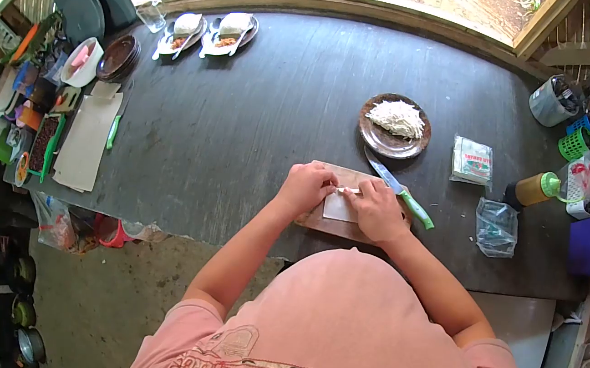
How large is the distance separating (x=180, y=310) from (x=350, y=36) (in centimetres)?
85.6

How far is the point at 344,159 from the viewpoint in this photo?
68.7 cm

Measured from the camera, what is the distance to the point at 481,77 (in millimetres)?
730

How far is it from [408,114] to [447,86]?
208mm

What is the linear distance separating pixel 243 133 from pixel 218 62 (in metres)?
0.283

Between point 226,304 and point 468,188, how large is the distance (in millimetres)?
649

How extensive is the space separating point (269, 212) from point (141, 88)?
0.719 meters

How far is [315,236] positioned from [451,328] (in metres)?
0.373

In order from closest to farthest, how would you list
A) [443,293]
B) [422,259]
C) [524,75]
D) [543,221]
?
1. [443,293]
2. [422,259]
3. [543,221]
4. [524,75]

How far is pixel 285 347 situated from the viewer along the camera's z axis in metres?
0.239

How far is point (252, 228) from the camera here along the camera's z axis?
499mm

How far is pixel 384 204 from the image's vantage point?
557mm

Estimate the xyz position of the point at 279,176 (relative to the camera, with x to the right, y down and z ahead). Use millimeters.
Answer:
(-38, -19, 695)

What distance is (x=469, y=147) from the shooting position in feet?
2.064

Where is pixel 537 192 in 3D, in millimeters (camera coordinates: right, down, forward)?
(583, -3, 490)

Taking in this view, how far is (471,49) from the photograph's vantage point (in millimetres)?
755

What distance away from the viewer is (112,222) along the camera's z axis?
146.5cm

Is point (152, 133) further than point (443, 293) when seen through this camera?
Yes

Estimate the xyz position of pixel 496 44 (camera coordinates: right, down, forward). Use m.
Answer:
(0.673, -0.536, 0.708)

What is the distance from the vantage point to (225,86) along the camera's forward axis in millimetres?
780

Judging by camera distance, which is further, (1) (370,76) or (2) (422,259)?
(1) (370,76)

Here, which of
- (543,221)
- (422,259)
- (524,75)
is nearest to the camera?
(422,259)

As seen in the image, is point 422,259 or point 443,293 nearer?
point 443,293
